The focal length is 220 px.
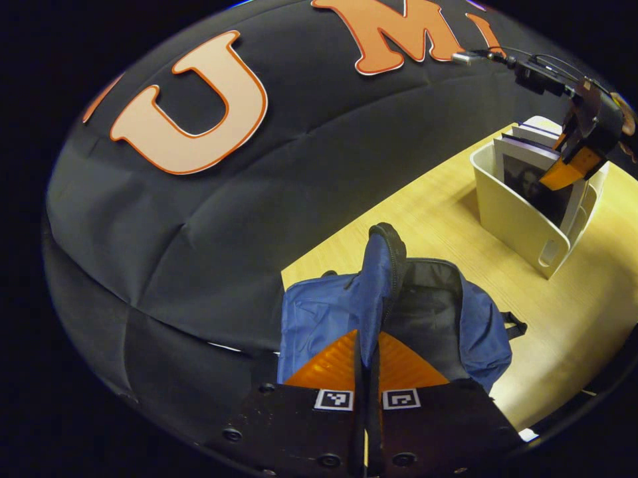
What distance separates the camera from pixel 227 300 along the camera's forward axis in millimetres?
604

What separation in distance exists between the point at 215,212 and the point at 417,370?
526mm

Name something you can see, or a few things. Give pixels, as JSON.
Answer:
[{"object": "table", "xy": [572, 319]}, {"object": "schoolbag", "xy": [399, 312]}]

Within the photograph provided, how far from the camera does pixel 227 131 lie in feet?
1.127

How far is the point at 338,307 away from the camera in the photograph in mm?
377

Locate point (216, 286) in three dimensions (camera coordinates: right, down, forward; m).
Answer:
(-0.319, 0.159, 0.586)

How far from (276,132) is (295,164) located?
98mm

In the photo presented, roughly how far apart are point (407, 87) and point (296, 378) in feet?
1.882

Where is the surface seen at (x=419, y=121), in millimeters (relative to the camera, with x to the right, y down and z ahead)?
(238, -348, 422)

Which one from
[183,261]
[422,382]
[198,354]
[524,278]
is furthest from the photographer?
[183,261]

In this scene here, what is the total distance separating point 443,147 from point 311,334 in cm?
67.0

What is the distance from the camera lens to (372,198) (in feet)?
1.975

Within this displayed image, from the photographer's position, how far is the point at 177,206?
429 millimetres

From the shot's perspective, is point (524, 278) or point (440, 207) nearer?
point (524, 278)

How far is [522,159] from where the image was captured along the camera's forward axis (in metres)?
0.187

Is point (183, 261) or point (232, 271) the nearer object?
point (183, 261)

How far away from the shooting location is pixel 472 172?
49.1 centimetres

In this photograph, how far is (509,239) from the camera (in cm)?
30.9
